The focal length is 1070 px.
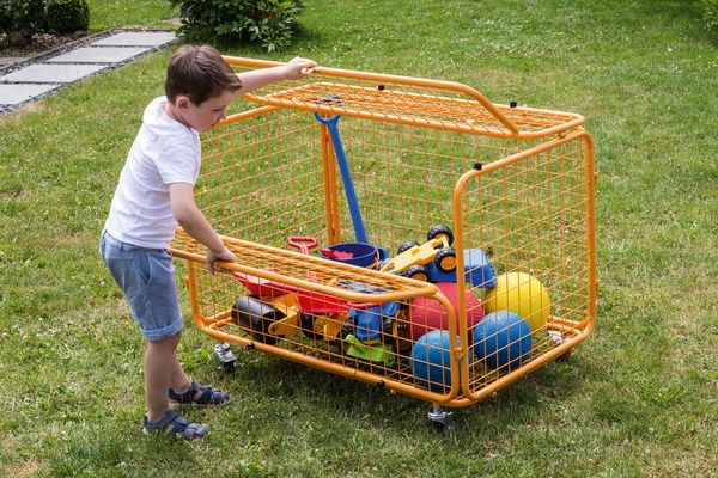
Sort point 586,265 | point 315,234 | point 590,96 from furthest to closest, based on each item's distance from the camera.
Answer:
point 590,96 → point 315,234 → point 586,265

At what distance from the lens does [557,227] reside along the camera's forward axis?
549 cm

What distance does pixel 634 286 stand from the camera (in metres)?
4.87

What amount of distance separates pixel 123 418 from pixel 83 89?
528 centimetres

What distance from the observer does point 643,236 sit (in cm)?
542

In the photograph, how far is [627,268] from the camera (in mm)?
5066

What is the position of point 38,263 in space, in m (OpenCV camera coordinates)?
(-1.64, 0.13, 5.48)

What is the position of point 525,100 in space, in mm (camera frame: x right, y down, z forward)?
(1244, -1030, 7992)

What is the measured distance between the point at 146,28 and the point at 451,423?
8.33 metres

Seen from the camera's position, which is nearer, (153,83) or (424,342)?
(424,342)

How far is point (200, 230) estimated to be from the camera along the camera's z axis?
11.3ft

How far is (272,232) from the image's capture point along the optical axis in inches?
223

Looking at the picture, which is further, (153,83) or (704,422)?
(153,83)

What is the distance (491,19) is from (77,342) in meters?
7.19

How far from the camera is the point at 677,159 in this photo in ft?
21.3

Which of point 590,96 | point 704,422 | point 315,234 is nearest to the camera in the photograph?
point 704,422

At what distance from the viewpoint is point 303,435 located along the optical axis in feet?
12.5

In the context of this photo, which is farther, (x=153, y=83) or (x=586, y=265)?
(x=153, y=83)

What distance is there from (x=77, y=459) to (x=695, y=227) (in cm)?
331

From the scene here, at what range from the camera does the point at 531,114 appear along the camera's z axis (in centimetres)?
409

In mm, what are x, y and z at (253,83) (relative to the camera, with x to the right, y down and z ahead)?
(-380, -561, 3852)

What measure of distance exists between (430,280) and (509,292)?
306 millimetres

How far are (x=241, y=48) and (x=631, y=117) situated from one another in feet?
13.0
